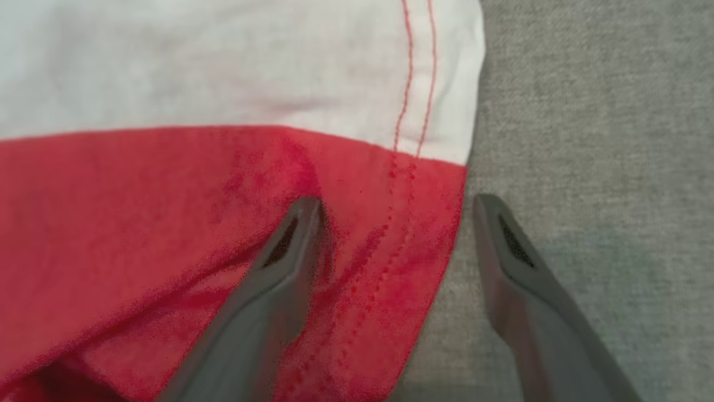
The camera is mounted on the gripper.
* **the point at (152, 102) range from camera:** 12.1 cm
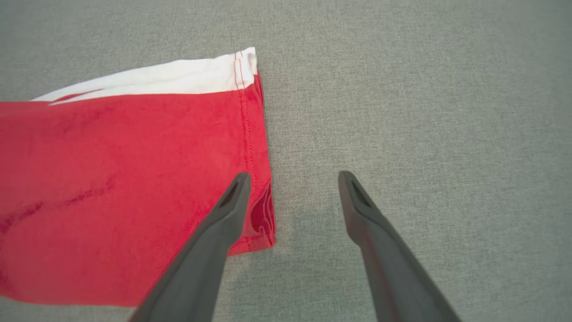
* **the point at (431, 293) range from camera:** 5.5 cm
